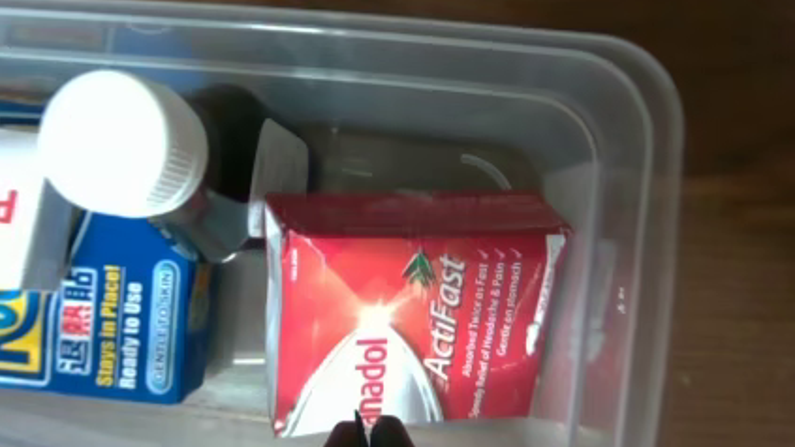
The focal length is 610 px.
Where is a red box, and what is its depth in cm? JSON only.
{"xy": [412, 275], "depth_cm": 16.5}
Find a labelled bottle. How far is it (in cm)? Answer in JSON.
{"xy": [166, 158], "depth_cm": 12.5}
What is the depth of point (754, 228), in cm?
22.2
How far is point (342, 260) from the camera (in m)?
0.164
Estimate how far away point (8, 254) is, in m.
0.189
